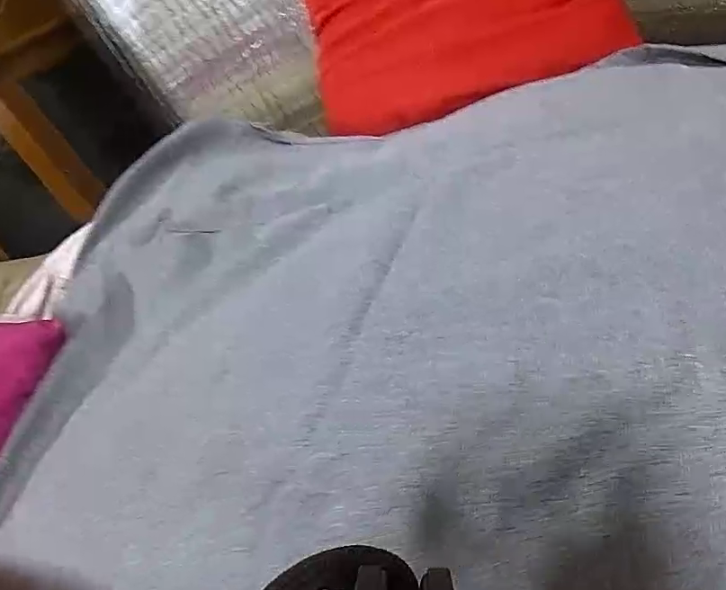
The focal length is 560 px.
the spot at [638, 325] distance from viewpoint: 0.20m
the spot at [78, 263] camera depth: 0.61m
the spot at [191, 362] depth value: 0.38m
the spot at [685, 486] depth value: 0.14m
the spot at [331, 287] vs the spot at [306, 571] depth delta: 0.23m
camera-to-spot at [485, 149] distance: 0.40m
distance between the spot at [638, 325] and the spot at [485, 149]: 0.24m
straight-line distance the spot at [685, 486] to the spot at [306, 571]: 0.12m
